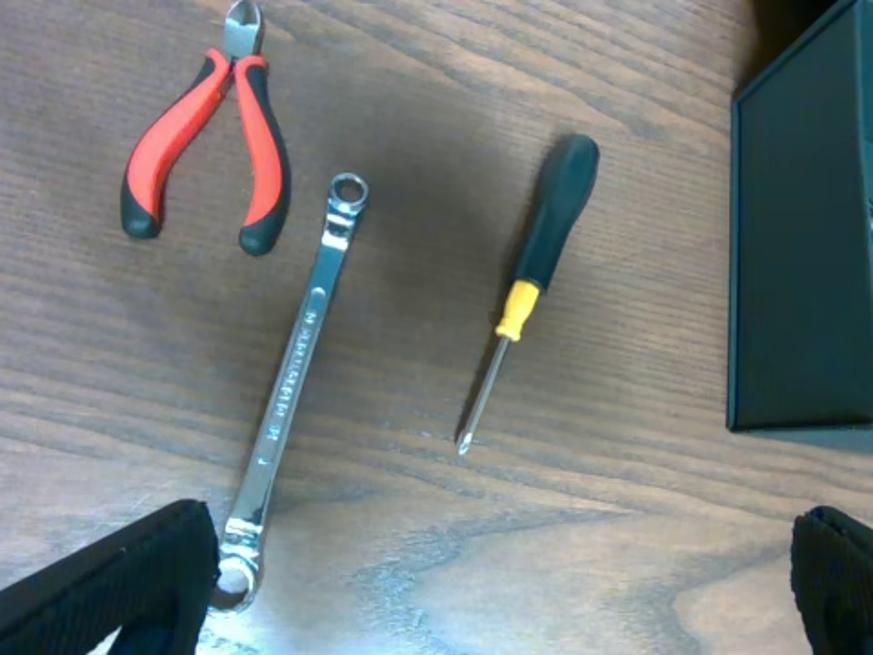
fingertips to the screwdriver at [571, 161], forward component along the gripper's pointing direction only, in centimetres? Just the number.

19.4

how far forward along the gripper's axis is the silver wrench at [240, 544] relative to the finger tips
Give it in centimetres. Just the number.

7.9

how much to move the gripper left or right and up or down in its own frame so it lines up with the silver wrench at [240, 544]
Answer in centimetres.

left by 9.1, down by 8.4

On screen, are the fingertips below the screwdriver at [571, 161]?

yes

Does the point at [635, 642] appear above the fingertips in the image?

no

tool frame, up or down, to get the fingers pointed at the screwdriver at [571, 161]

up

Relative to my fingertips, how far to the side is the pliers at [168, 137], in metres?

left by 0.126

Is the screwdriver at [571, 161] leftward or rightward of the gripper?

right

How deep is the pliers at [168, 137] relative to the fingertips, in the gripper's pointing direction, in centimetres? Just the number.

15.8

